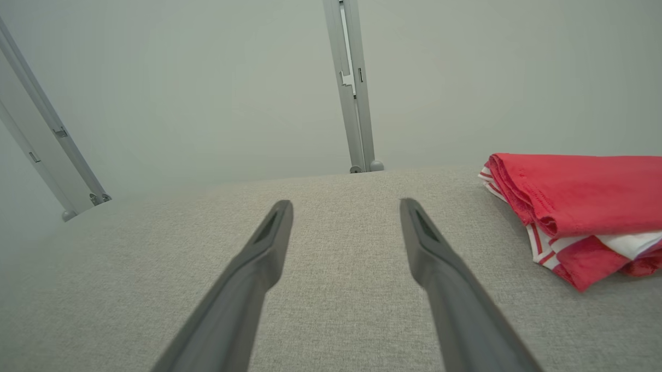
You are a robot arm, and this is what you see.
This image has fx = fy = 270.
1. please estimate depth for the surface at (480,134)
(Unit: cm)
~70.8 centimeters
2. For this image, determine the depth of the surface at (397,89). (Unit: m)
~0.698 meters
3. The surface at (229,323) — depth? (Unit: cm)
~6.4 centimeters
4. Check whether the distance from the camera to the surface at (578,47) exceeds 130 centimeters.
no
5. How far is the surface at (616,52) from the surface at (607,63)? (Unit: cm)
~2.8 centimeters
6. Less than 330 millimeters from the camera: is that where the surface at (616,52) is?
no
